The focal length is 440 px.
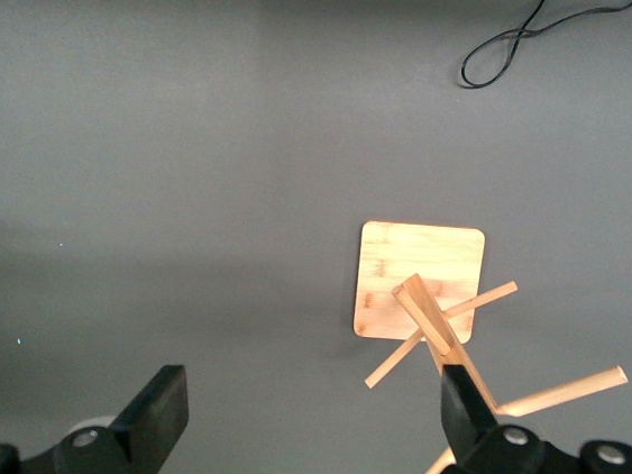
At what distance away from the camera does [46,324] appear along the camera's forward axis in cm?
62.5

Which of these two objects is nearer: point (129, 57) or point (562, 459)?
point (562, 459)

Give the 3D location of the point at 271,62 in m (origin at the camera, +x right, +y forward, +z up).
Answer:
(-0.055, 0.534, 0.216)

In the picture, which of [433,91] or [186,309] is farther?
[186,309]

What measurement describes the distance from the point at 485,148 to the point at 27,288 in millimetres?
646

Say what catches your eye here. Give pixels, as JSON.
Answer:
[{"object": "wooden rack", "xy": [434, 315]}, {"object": "cable", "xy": [533, 35]}]

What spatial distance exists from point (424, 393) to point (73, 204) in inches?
21.55

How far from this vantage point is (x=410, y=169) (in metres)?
0.552

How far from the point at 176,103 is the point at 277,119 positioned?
0.424ft

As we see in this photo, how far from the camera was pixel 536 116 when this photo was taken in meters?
0.530

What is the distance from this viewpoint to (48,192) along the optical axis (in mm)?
585

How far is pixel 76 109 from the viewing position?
559 mm

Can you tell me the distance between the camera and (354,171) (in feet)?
1.825

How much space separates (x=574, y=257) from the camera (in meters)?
0.565

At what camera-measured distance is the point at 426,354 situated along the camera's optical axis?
1.983ft

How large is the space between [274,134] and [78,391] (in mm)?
468

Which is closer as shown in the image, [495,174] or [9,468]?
[9,468]

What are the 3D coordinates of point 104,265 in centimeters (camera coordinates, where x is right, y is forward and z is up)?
(-28.7, 60.2, -3.9)
